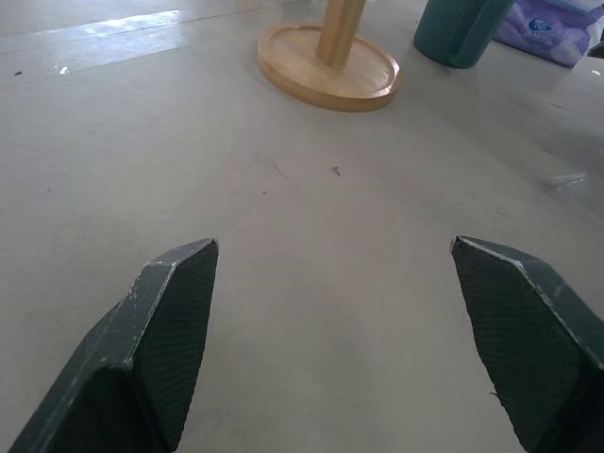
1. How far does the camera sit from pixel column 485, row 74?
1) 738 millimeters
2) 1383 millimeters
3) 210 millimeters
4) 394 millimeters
4
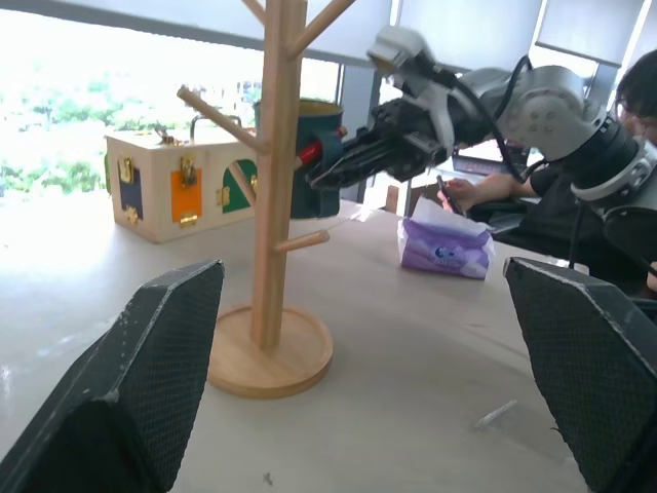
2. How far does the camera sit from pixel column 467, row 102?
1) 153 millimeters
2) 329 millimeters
2
